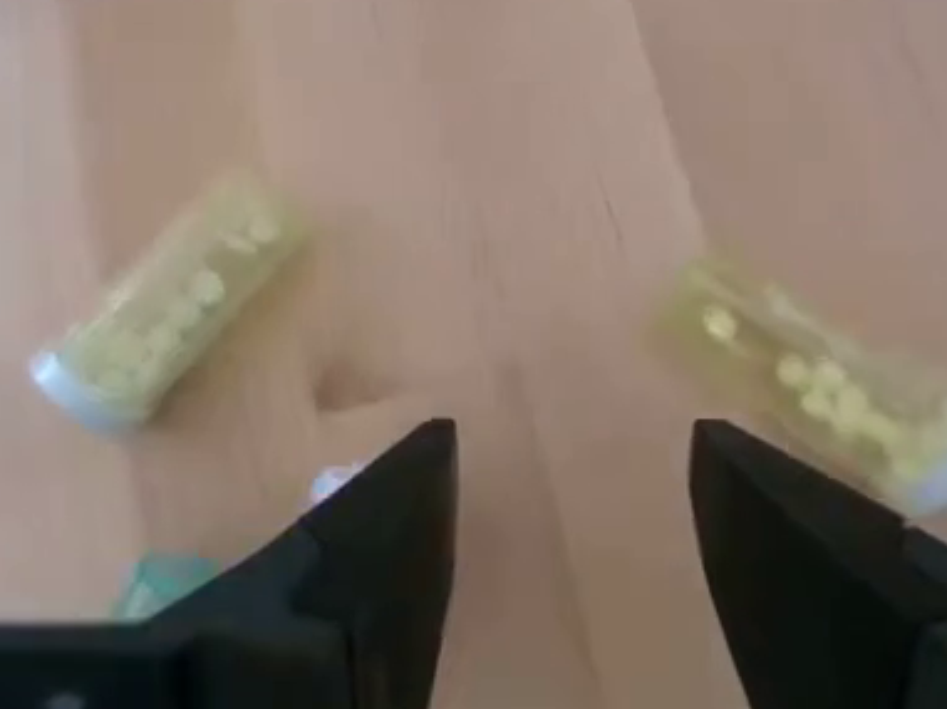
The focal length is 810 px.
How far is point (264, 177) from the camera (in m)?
0.201
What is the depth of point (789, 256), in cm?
17.6
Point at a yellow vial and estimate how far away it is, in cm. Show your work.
Pixel: (122, 355)
Edges: (69, 409), (278, 201)
Span in pixels = sqrt((278 - 69)^2 + (409 - 201)^2) = 295 px
Physical span: about 6.7 cm
Depth = focal length * physical span / span in pixels = 810 * 6.7 / 295 = 18.4 cm
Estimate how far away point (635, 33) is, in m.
0.192
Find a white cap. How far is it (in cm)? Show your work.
Pixel: (105, 415)
Edges: (30, 365), (132, 427)
Span in pixels = sqrt((132 - 30)^2 + (427 - 365)^2) = 119 px
Physical span: about 2.6 cm
Depth = focal length * physical span / span in pixels = 810 * 2.6 / 119 = 17.7 cm
